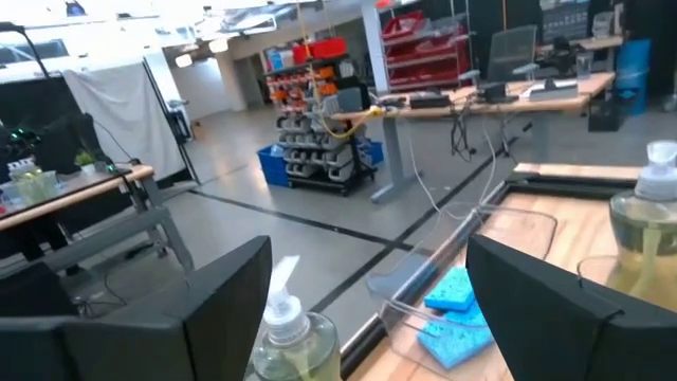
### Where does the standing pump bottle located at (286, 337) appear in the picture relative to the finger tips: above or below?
The standing pump bottle located at (286, 337) appears below the finger tips in the picture.

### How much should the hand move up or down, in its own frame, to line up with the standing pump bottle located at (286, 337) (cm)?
The gripper should go 11.0 centimeters down.

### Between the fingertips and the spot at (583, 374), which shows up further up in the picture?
The fingertips are further up in the picture.

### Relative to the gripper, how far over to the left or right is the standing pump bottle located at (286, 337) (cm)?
From here, 4.7 centimeters left.

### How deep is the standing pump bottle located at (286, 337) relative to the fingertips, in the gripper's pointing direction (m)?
0.082 meters along the approach axis.

